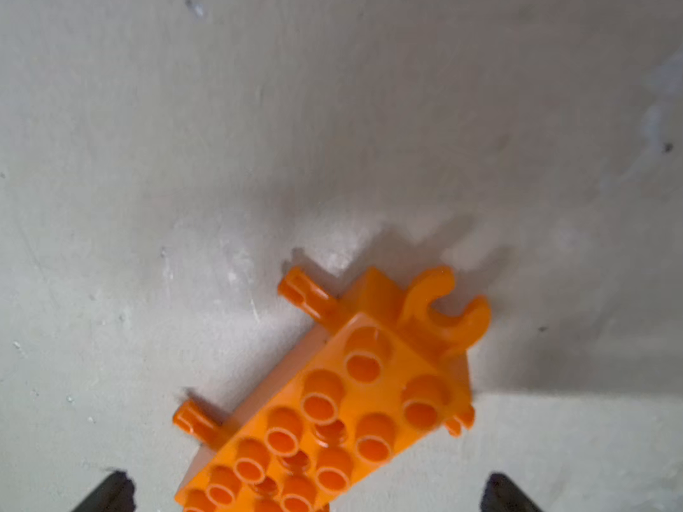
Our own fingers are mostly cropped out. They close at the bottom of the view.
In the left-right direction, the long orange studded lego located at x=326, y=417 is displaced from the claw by 5 millimetres to the right.
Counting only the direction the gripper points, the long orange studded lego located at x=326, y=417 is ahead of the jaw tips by 11 millimetres.
